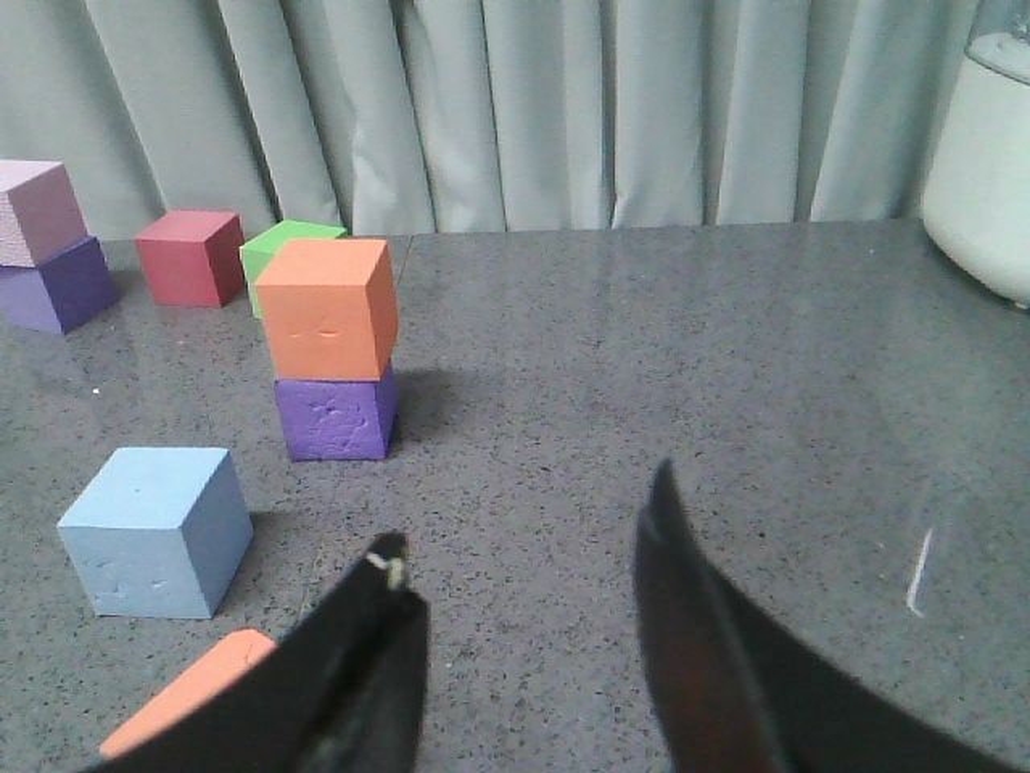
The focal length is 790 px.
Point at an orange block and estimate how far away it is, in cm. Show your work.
Position in the image: (327, 298)
Endpoints: (326, 239), (326, 379)
Apparent span = 379 - 239 = 140 px
Real span: about 8.2 cm
Depth = focal length * real span / apparent span = 790 * 8.2 / 140 = 46.3 cm
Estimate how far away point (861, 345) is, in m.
0.582
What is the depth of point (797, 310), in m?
0.629
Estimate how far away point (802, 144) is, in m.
0.734
